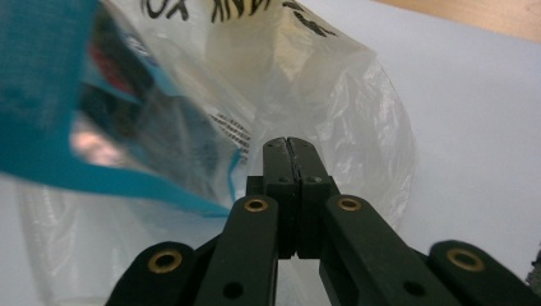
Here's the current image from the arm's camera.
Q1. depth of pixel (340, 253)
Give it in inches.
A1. Approx. 2.5 inches

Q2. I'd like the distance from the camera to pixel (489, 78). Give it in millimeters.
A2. Approx. 206 millimeters

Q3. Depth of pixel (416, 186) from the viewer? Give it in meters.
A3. Approx. 0.186 meters

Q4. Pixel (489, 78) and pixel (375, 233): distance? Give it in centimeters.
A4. Approx. 21.5 centimeters

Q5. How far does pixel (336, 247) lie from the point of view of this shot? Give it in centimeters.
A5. Approx. 6.9 centimeters

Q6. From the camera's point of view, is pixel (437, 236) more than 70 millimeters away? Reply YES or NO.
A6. YES

